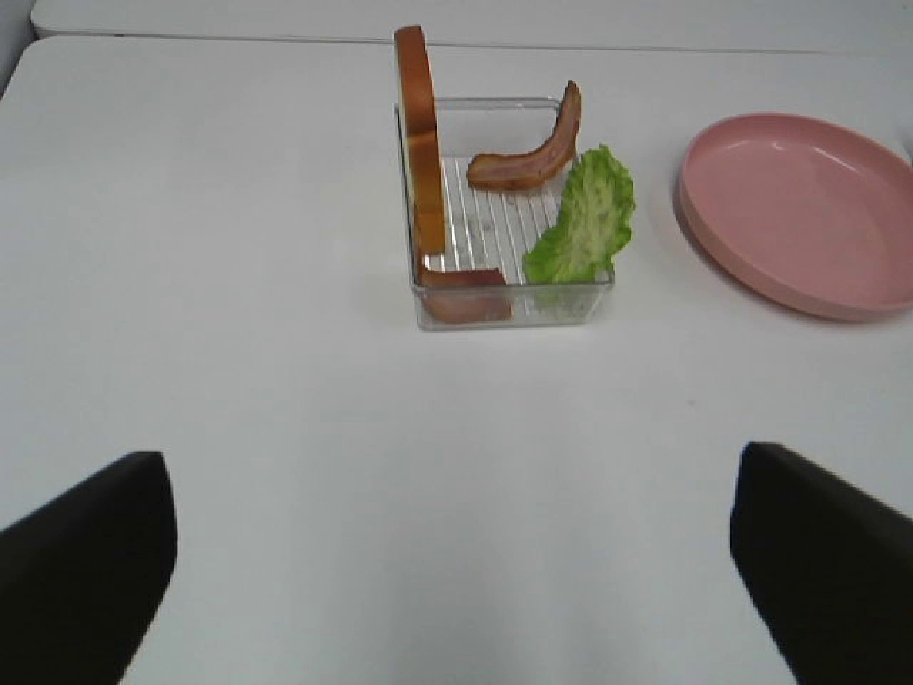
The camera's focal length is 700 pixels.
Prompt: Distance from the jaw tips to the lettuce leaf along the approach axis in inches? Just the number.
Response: 14.3

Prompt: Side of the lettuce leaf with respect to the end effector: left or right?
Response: right

